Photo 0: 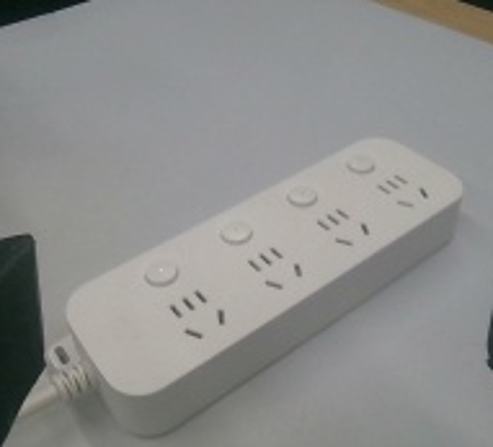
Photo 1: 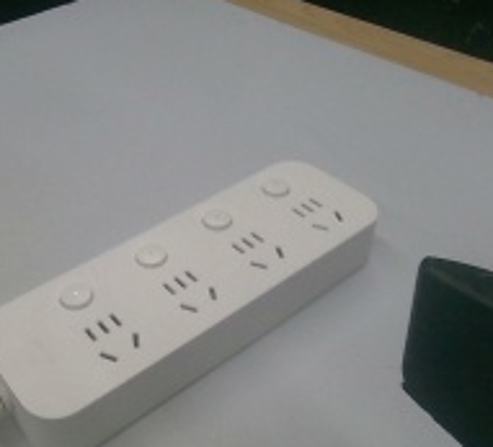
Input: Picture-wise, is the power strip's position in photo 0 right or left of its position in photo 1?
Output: right
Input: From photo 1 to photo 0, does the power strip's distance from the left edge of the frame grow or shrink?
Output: grow
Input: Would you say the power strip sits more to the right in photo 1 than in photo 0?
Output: no
